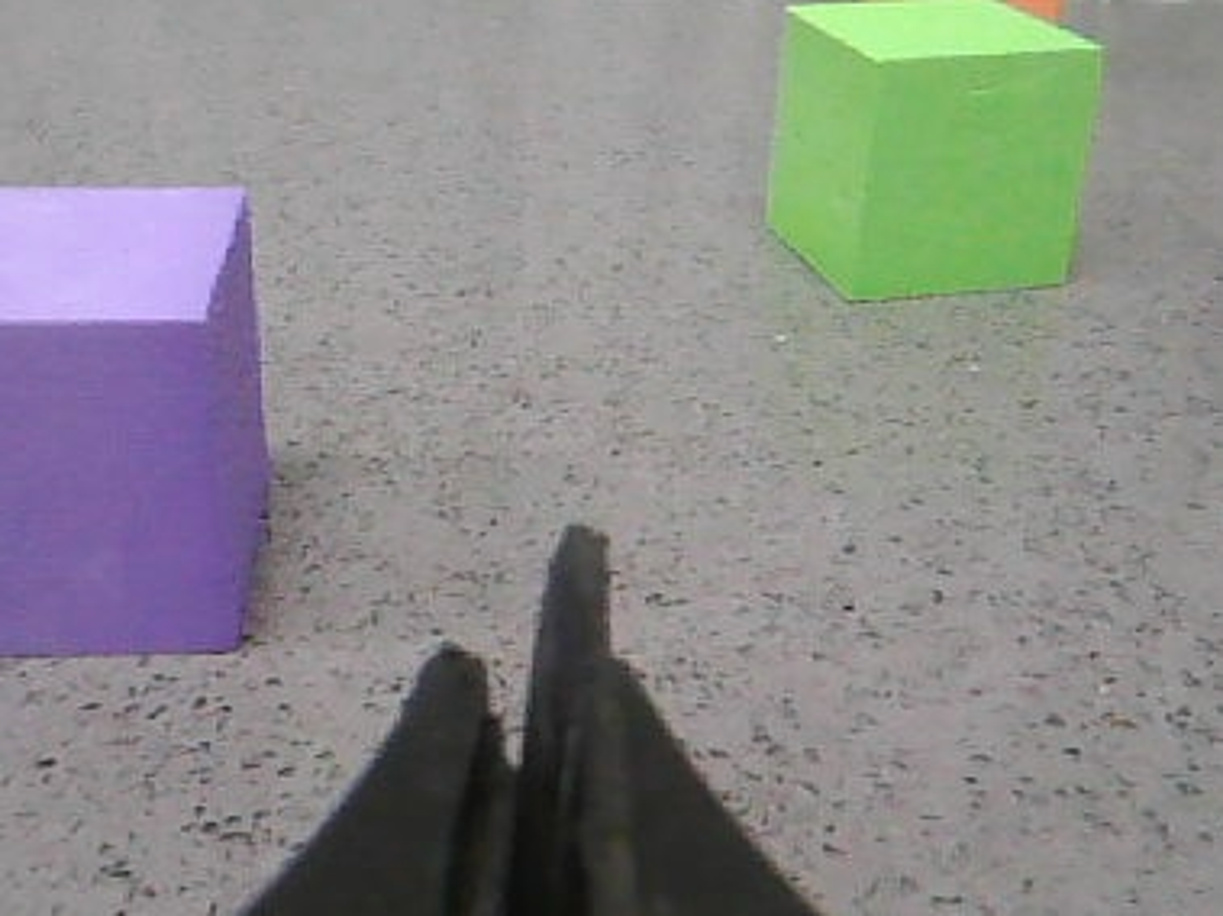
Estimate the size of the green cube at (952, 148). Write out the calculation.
Real span ~ 8.0 cm
Edge pixels: (776, 148), (1089, 148)
Span in the image = 1089 - 776 = 313 px
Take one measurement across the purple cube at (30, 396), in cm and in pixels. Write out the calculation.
Real span ~ 8.2 cm
Edge pixels: (23, 188), (39, 652)
Span in the image = sqrt((39 - 23)**2 + (652 - 188)**2) = 464 px
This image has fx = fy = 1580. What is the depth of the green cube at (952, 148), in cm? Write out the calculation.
Depth = focal length * real span / span in the image = 1580 * 8.0 / 313 = 40.4 cm
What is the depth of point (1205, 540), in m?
0.297
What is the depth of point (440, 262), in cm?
42.0
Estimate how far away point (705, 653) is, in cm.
26.2
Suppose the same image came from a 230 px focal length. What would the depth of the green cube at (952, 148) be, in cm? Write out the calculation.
Depth = focal length * real span / span in the image = 230 * 8.0 / 313 = 5.9 cm
